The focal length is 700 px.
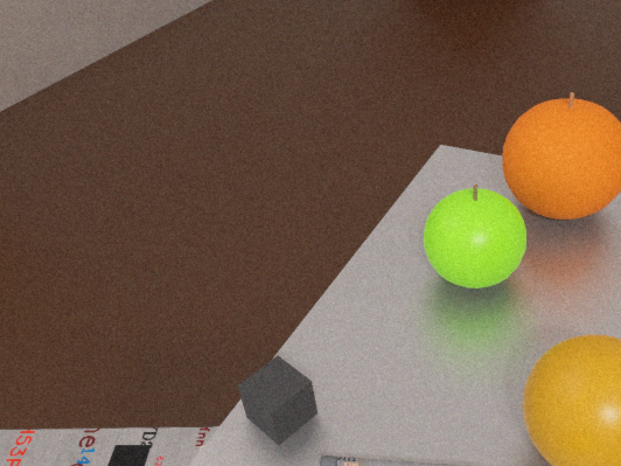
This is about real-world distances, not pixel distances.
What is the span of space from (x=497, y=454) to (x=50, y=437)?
9.25 inches

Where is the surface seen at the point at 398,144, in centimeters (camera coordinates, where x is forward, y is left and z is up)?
(212.0, -26.9, 27.0)

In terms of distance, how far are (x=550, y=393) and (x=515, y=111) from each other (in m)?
2.026

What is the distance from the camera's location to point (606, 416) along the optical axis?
0.922 feet

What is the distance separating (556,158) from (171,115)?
7.061 feet

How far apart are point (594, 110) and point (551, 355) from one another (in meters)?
0.201

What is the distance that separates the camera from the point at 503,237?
0.398 meters

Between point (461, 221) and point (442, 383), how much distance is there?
0.093 metres

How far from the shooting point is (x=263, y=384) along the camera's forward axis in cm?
36.0

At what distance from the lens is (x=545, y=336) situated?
0.394 m

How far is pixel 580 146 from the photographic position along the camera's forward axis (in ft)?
1.397

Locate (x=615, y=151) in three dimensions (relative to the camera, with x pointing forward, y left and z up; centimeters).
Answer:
(42.9, -19.2, 5.1)

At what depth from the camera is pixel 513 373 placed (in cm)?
37.7

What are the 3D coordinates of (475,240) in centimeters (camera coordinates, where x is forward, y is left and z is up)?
(39.7, -9.5, -0.4)

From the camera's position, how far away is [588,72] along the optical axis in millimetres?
2343

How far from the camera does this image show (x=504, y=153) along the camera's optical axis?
0.467 meters

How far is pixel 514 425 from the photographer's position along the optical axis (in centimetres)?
35.1
